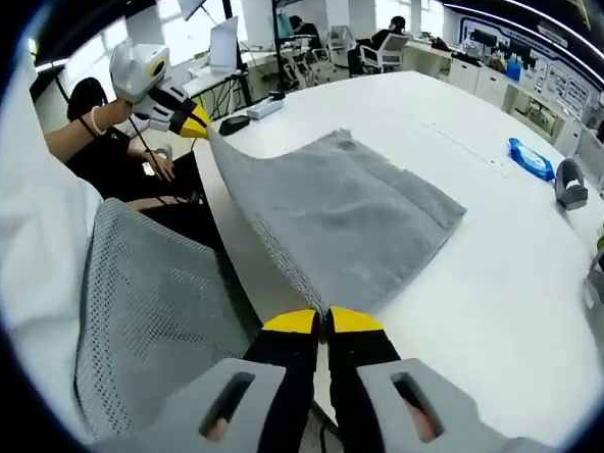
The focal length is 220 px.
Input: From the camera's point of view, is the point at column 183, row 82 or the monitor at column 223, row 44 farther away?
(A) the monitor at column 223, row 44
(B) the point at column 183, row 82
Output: (B) the point at column 183, row 82
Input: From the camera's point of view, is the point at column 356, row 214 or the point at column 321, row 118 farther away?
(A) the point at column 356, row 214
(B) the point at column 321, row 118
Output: (B) the point at column 321, row 118
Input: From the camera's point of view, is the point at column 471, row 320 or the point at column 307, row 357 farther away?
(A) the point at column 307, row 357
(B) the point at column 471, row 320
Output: (B) the point at column 471, row 320
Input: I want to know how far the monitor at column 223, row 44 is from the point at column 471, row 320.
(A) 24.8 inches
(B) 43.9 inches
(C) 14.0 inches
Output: (B) 43.9 inches
